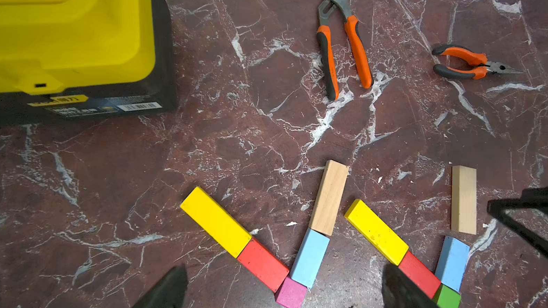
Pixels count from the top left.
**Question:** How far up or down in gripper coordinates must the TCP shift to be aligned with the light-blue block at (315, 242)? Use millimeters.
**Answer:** You'd move 153 mm down.

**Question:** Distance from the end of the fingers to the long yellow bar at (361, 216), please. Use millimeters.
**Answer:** Approximately 246 mm.

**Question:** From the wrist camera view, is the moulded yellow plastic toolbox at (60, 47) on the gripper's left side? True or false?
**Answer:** True

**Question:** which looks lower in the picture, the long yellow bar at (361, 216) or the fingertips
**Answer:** The fingertips are lower in the picture.

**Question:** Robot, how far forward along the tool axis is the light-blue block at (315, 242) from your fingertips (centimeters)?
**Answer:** Around 15.0 cm forward.

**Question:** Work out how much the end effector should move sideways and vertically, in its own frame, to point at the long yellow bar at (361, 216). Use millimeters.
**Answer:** It's 105 mm right and 136 mm down in the gripper's frame.

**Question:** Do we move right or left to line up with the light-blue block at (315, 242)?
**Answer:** Hmm, right.

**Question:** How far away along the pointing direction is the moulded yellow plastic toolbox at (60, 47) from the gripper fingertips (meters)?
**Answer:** Around 0.096 m forward.

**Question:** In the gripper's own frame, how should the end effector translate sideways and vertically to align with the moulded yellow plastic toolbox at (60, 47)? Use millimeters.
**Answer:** It's 142 mm left and 72 mm up.

